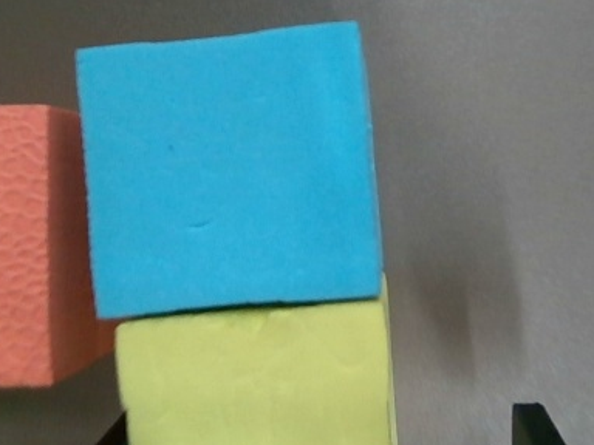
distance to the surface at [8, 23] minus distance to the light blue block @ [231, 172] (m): 0.070
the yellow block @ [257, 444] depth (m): 0.129
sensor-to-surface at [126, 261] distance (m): 0.133
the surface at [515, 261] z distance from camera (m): 0.178
